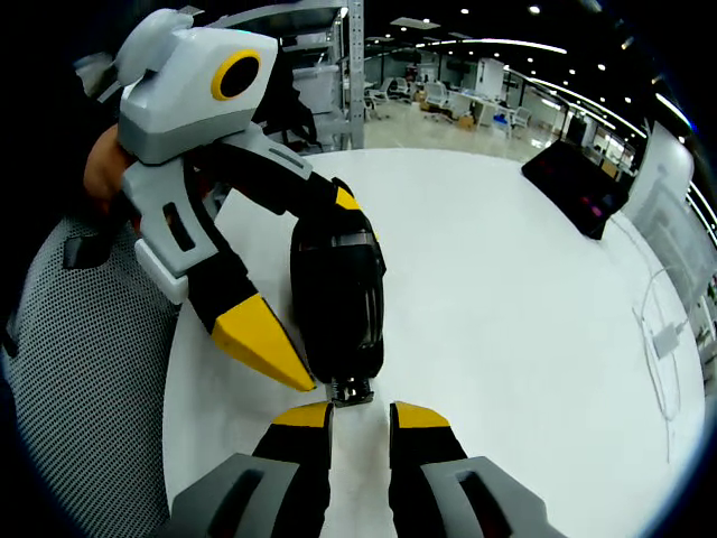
The camera sees the spot at column 350, row 443 at a depth of 13 cm.
The distance from the camera to the spot at column 463, row 214 is 27 cm.
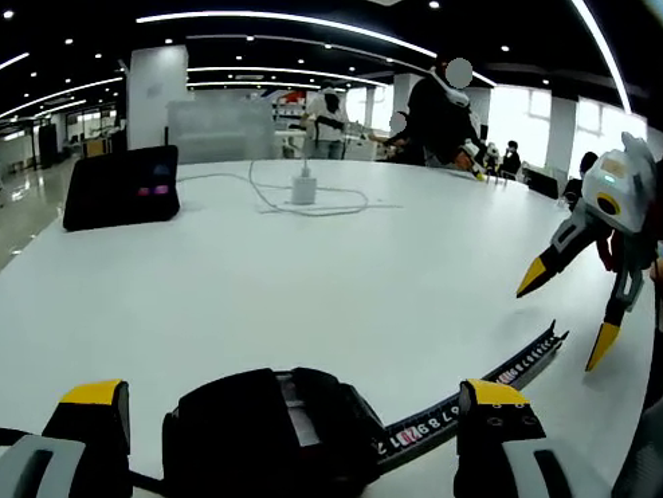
The camera sees the spot at column 63, row 282 at a depth of 22 cm.
The distance from the camera to the spot at column 101, row 253 is 30 cm.
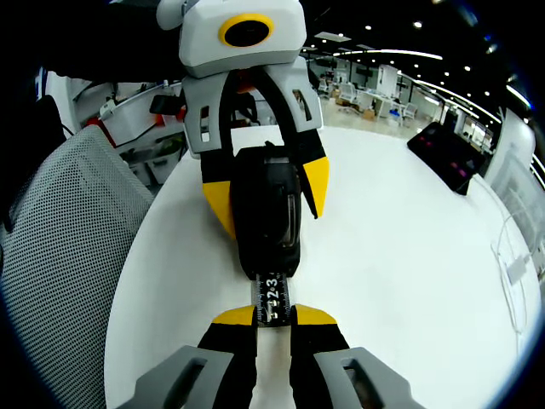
The camera sees the spot at column 394, row 235 at a depth of 18 cm.
The distance from the camera to the spot at column 415, row 177 is 27 cm.
